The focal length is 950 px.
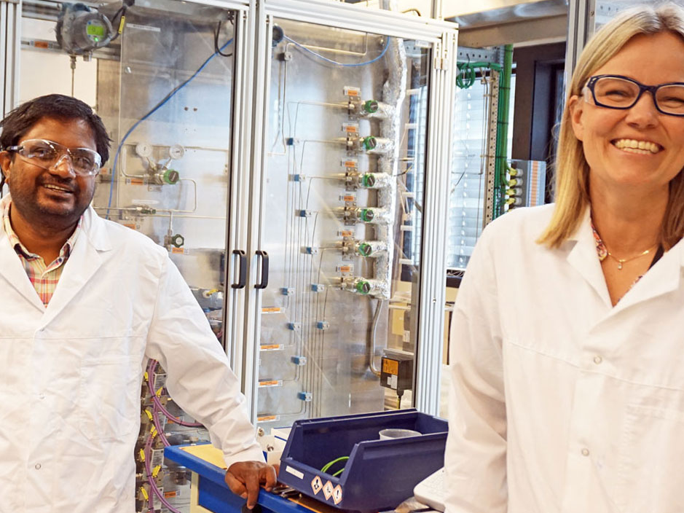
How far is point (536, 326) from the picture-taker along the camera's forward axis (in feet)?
4.31

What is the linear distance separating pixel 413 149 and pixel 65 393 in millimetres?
2696

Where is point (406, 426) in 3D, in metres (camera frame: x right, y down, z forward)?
(0.16, 0.41, 2.28)

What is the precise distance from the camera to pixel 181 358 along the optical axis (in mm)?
2045

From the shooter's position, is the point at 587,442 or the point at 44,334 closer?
the point at 587,442

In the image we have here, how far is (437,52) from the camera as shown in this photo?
4.22 m

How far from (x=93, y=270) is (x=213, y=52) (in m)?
1.94

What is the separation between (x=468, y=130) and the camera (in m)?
6.41

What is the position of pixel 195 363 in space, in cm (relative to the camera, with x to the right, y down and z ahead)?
(-32, 23, 206)

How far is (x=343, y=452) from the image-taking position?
2196mm

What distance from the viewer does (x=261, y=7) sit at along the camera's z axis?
367 cm

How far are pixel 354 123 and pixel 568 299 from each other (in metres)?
2.89

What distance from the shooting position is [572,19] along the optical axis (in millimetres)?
2128

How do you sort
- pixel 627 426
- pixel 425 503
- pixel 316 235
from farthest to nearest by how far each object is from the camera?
pixel 316 235, pixel 425 503, pixel 627 426

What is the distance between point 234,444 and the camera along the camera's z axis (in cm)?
210

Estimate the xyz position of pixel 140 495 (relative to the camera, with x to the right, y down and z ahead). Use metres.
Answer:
(-0.77, 0.91, 3.60)

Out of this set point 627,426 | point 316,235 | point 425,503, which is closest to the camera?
point 627,426

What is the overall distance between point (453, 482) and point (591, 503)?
0.22m

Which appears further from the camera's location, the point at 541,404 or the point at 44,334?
the point at 44,334

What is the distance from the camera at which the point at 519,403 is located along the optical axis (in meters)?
1.32

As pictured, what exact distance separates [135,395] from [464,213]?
14.8ft

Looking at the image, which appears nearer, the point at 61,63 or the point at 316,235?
the point at 61,63

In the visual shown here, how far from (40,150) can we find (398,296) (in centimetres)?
260
